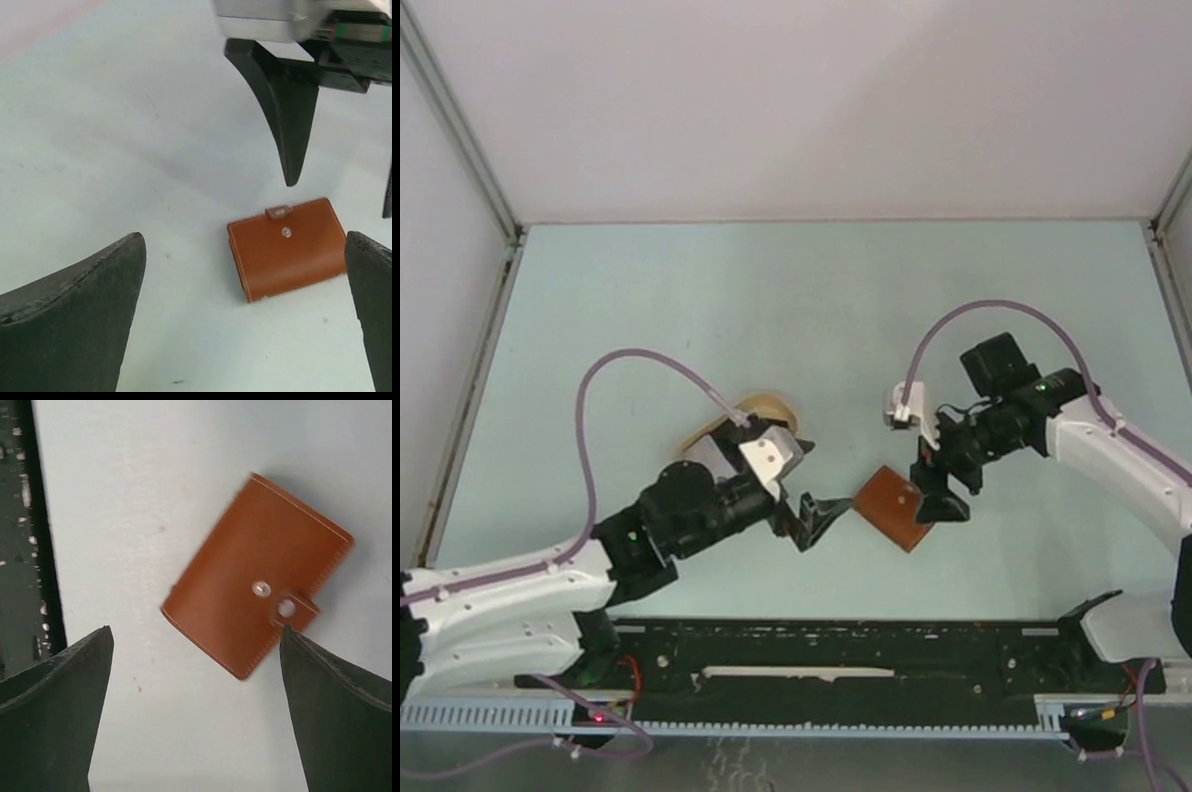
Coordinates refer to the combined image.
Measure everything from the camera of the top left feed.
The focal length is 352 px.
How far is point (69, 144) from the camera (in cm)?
44.8
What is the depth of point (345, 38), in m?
0.167
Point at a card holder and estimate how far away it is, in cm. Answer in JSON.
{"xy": [286, 249], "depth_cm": 32.0}
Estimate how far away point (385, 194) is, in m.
0.227
